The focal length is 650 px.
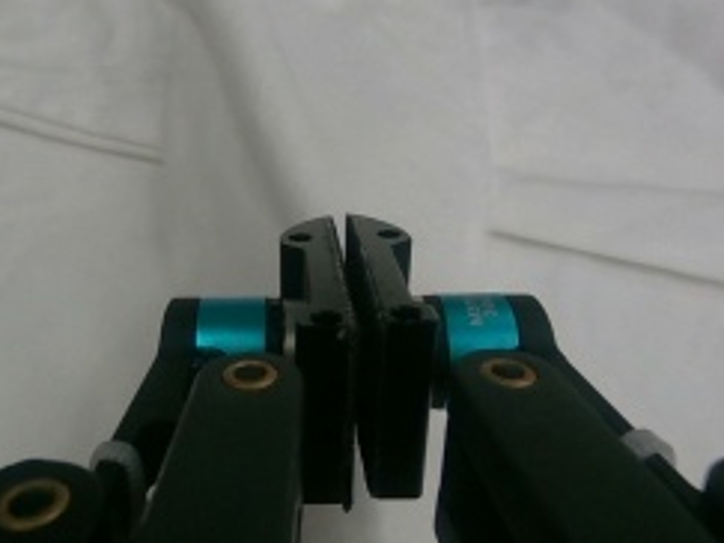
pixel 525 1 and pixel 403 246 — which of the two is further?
pixel 525 1

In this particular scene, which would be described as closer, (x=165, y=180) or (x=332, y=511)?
(x=332, y=511)

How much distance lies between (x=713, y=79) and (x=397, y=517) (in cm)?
18.5

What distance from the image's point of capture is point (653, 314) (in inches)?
7.00

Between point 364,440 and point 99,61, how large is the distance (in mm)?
161

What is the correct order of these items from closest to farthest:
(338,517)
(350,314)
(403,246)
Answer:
(350,314), (403,246), (338,517)

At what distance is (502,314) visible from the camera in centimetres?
9.0

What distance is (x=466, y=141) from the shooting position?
20.1cm

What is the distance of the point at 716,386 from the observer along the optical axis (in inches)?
6.65

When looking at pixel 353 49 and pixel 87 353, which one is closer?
pixel 87 353

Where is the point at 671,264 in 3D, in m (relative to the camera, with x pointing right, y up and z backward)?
(0.082, 0.002, -0.187)

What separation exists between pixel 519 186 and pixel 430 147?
28 millimetres

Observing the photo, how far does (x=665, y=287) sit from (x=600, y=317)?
2.3cm

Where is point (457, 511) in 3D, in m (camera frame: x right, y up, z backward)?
(0.011, -0.028, -0.077)

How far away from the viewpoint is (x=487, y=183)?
7.61 inches

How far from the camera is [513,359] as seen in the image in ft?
0.255

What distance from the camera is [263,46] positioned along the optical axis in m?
0.210

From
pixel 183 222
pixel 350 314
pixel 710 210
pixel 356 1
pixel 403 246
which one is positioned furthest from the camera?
pixel 356 1

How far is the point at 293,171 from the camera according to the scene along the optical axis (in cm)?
18.3

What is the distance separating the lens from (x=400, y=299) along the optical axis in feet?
0.281

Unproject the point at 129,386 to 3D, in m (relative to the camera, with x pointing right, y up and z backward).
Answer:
(-0.052, -0.026, -0.140)

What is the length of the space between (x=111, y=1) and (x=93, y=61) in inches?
1.18
